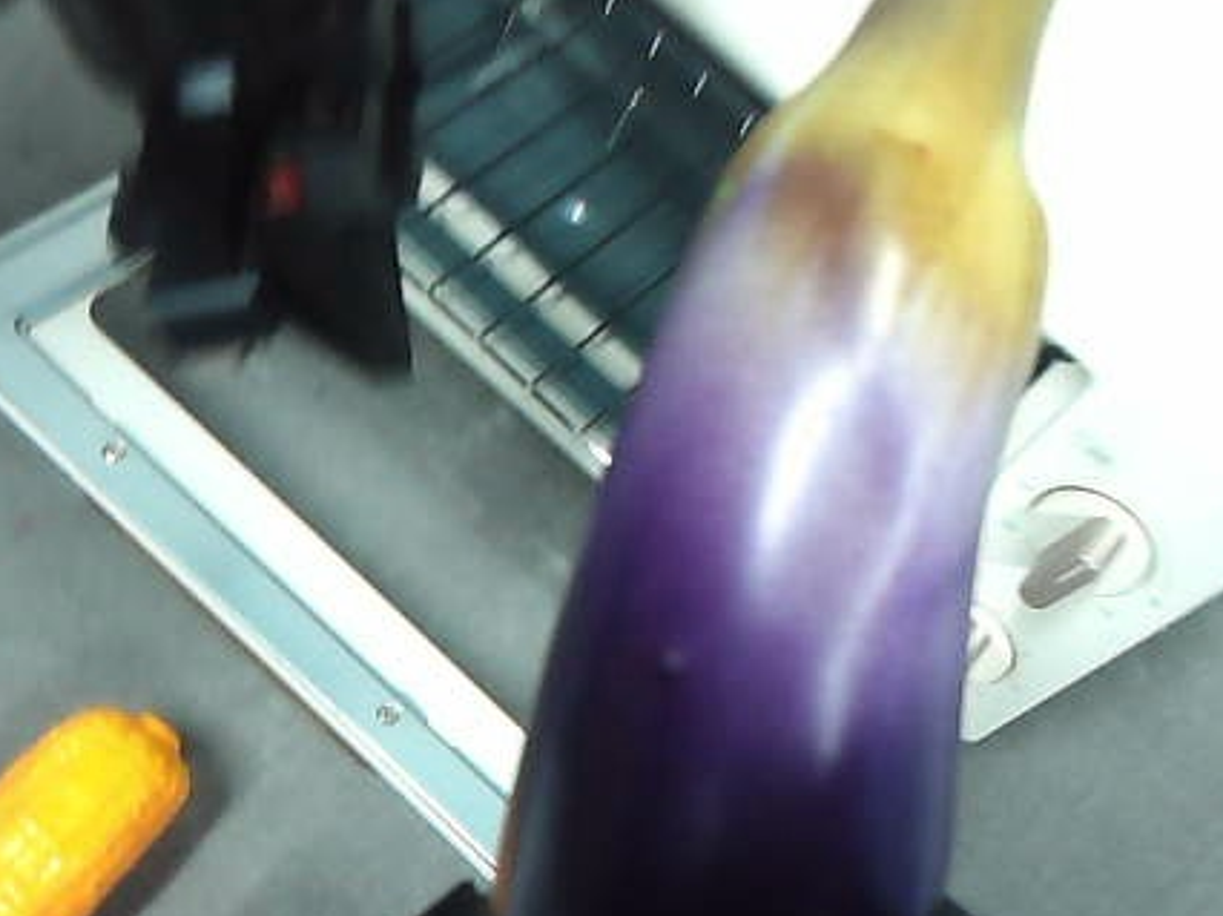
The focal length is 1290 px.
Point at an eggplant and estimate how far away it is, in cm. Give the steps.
Position in the image: (719, 891)
Endpoints: (573, 583), (965, 638)
Span in pixels = √((965 - 573)² + (638 - 583)²) = 396 px
Actual span ≈ 2.9 cm
Distance = focal length × actual span / span in pixels = 1290 × 2.9 / 396 = 9.4 cm
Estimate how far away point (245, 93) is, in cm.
25.7
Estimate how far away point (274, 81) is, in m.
0.257
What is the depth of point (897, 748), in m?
0.091
